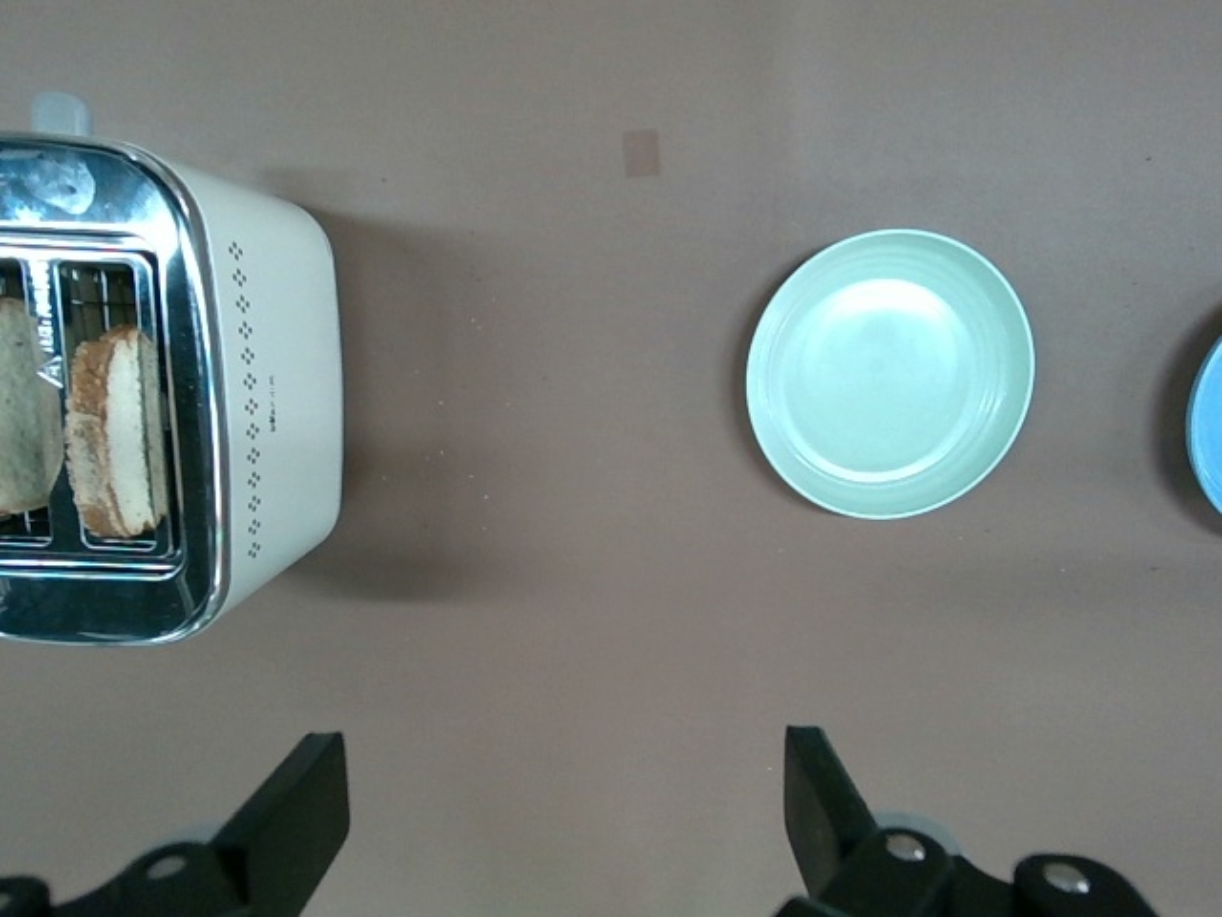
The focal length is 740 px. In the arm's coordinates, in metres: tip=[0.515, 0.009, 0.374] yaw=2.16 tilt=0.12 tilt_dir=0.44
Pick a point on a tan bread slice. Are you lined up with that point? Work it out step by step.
Tan bread slice: at (31, 430)
Spot straight below the gripper: (611, 446)
Offset right in the image: about -0.280 m
Offset up in the image: about 0.044 m
Image right, in the arm's axes = (cos(yaw), sin(yaw)) = (cos(2.16), sin(2.16)) = (-0.556, 0.831)
Image up, in the arm's axes = (-sin(yaw), cos(yaw)) = (-0.831, -0.556)
Move = offset right * image right + offset up * image up = -0.280 * (-0.556, 0.831) + 0.044 * (-0.831, -0.556) = (0.119, -0.257) m
Goal = tip + move = (0.515, 0.009) + (0.119, -0.257) = (0.634, -0.248) m
Length of the move = sqrt(0.119^2 + (-0.257)^2) = 0.283 m
Lined up (within 0.02 m)? 0.283 >= 0.02, so no
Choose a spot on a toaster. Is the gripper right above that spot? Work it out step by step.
Toaster: at (117, 234)
Spot straight below the gripper: (611, 446)
Offset right in the image: about -0.219 m
Offset up in the image: about 0.135 m
Image right, in the arm's axes = (cos(yaw), sin(yaw)) = (cos(2.16), sin(2.16)) = (-0.556, 0.831)
Image up, in the arm's axes = (-sin(yaw), cos(yaw)) = (-0.831, -0.556)
Move = offset right * image right + offset up * image up = -0.219 * (-0.556, 0.831) + 0.135 * (-0.831, -0.556) = (0.010, -0.257) m
Goal = tip + move = (0.515, 0.009) + (0.010, -0.257) = (0.525, -0.248) m
Length of the move = sqrt(0.010^2 + (-0.257)^2) = 0.257 m
Lined up (within 0.02 m)? 0.257 >= 0.02, so no
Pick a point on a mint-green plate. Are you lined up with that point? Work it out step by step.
Mint-green plate: at (892, 352)
Spot straight below the gripper: (611, 446)
Offset right in the image: about 0.199 m
Offset up in the image: about 0.064 m
Image right, in the arm's axes = (cos(yaw), sin(yaw)) = (cos(2.16), sin(2.16)) = (-0.556, 0.831)
Image up, in the arm's axes = (-sin(yaw), cos(yaw)) = (-0.831, -0.556)
Move = offset right * image right + offset up * image up = 0.199 * (-0.556, 0.831) + 0.064 * (-0.831, -0.556) = (-0.164, 0.130) m
Goal = tip + move = (0.515, 0.009) + (-0.164, 0.130) = (0.351, 0.139) m
Length of the move = sqrt((-0.164)^2 + 0.130^2) = 0.209 m
Lined up (within 0.02 m)? 0.209 >= 0.02, so no
